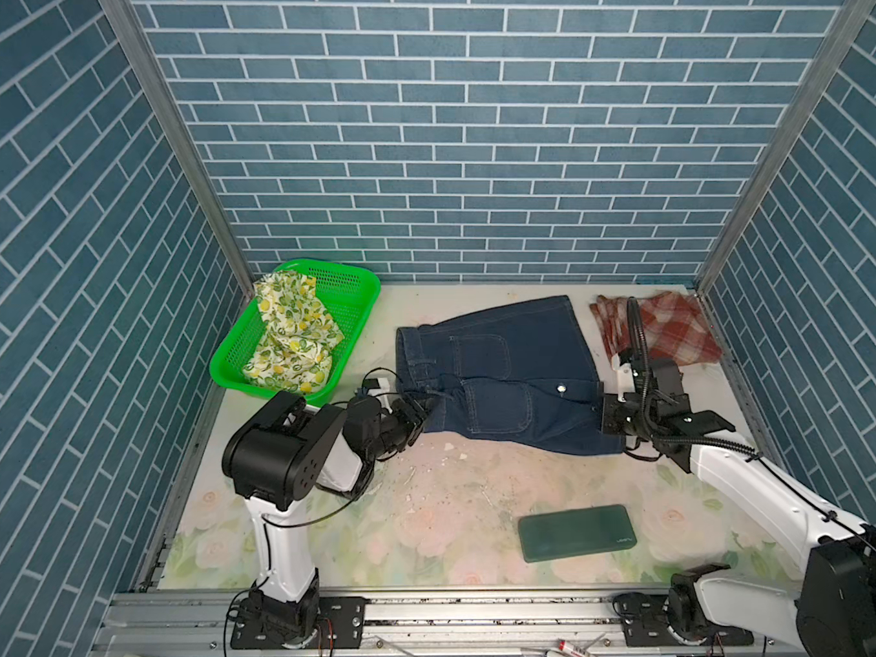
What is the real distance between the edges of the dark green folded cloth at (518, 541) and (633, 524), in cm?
20.5
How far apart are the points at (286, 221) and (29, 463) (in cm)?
68.3
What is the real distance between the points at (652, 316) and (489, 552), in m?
0.664
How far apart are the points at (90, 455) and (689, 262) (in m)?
1.303
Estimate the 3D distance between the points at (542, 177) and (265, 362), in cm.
71.9
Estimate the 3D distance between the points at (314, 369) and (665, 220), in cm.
88.1
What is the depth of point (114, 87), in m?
0.789
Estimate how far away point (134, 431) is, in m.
0.829
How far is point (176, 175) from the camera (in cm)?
96.3
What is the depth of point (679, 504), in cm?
89.2
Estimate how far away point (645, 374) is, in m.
0.691
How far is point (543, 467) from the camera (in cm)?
93.0
